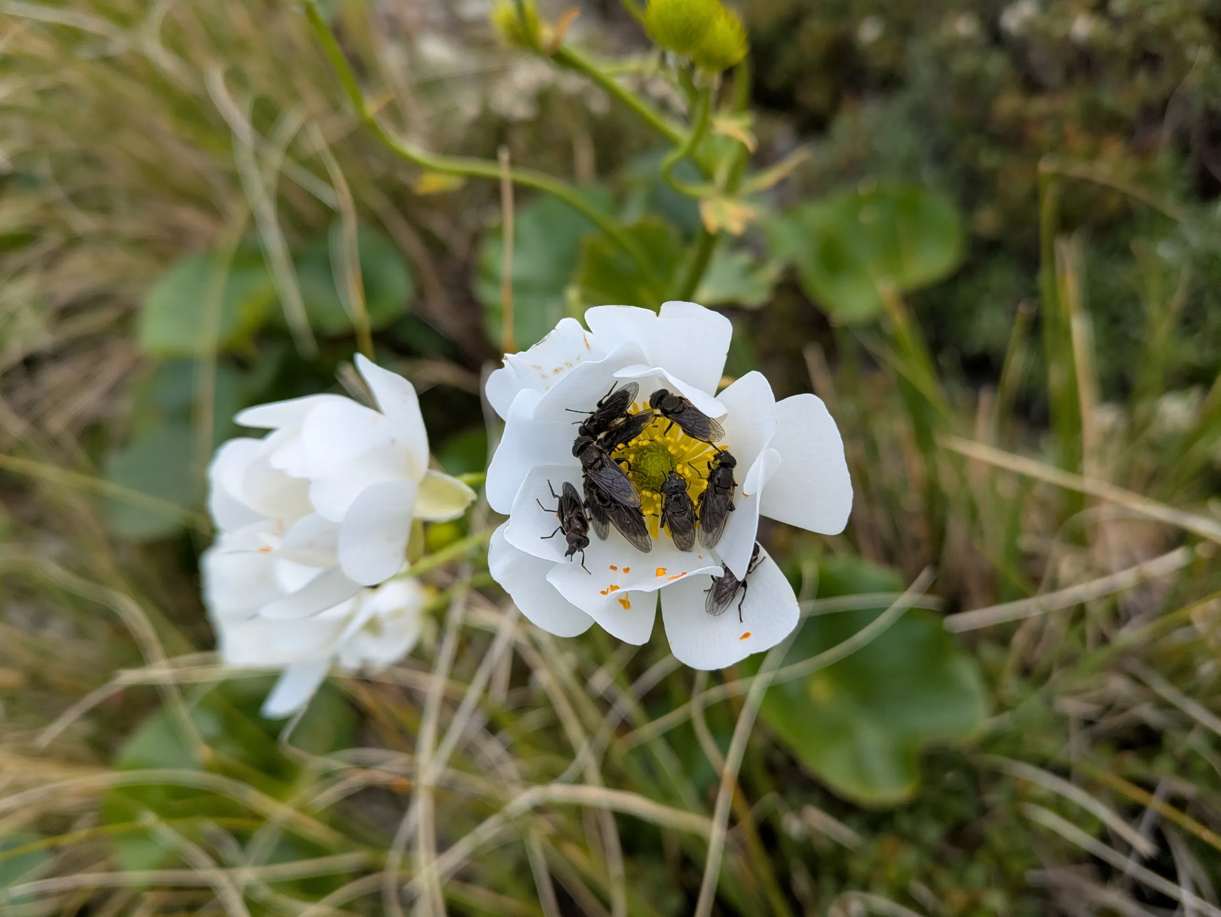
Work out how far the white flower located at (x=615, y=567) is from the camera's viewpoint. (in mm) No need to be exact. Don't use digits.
one hundred forty-three millimetres
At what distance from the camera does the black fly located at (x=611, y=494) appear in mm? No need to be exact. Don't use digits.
one hundred forty millimetres
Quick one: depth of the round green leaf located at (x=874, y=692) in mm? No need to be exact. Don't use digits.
two hundred twenty-nine millimetres
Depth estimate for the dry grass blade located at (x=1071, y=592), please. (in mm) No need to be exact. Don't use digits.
two hundred nineteen millimetres
